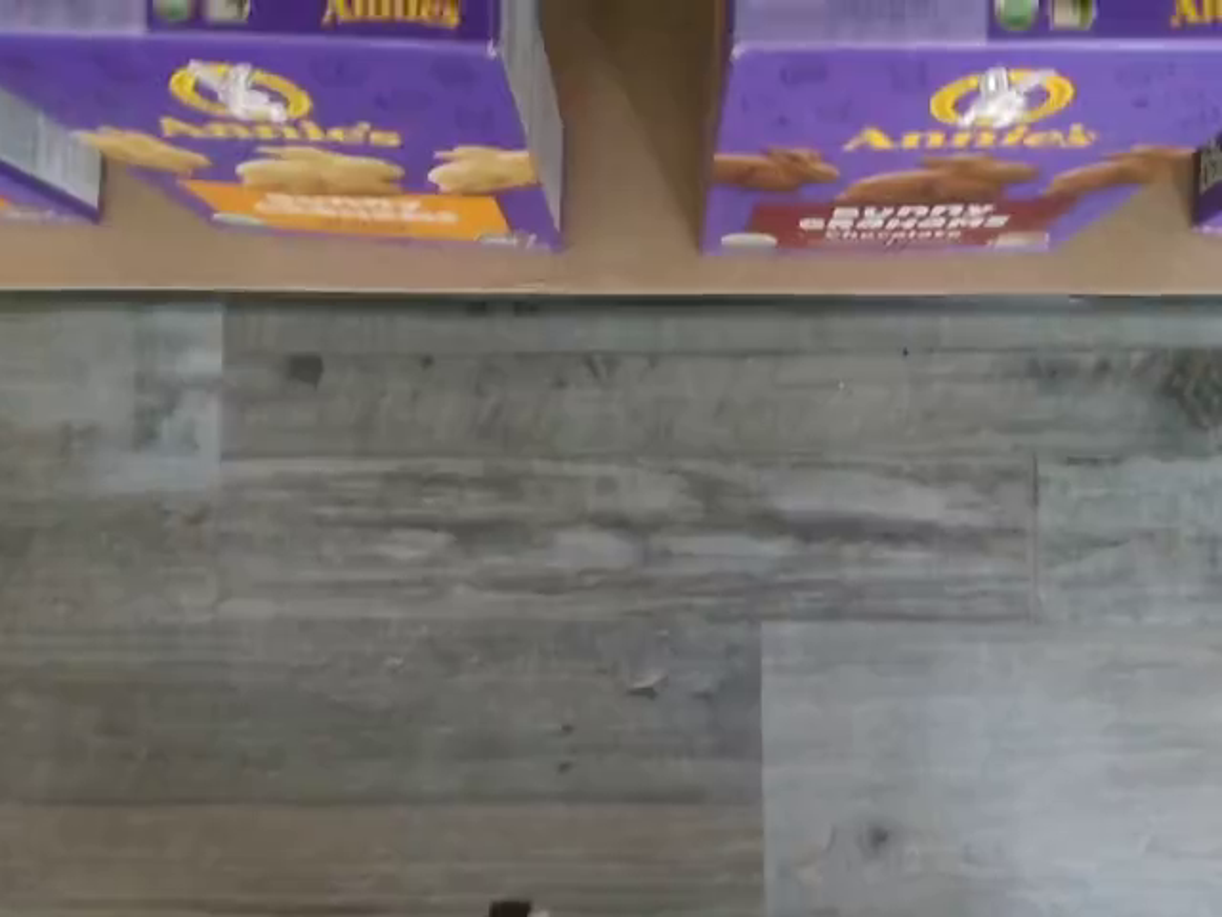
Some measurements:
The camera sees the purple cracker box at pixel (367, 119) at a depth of 308 millimeters.
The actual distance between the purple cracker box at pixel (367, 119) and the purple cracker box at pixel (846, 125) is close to 128 millimeters.
